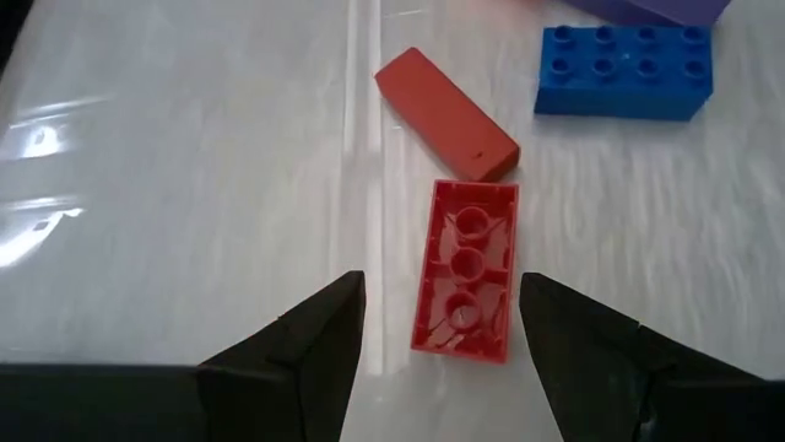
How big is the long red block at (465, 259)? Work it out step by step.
Real size ≈ 6.3 cm
Edge pixels: (459, 356), (470, 181)
Apparent size = √((470 − 459)² + (356 − 181)²) = 175 px
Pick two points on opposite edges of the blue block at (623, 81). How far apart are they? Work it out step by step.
Real size ≈ 3.6 cm
Edge pixels: (622, 117), (626, 26)
Apparent size = √((626 − 622)² + (117 − 26)²) = 91 px
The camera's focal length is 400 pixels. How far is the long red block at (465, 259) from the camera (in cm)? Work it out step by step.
Distance = focal length × real size / apparent size = 400 × 6.3 / 175 = 14.4 cm
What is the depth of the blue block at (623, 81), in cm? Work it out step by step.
Distance = focal length × real size / apparent size = 400 × 3.6 / 91 = 15.8 cm
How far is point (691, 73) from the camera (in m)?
0.15
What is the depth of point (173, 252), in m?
0.20
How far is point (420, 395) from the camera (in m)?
0.15
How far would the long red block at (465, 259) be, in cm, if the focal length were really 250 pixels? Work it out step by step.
Distance = focal length × real size / apparent size = 250 × 6.3 / 175 = 9.0 cm
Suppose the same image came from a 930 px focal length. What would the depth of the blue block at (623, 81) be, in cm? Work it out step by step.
Distance = focal length × real size / apparent size = 930 × 3.6 / 91 = 36.8 cm
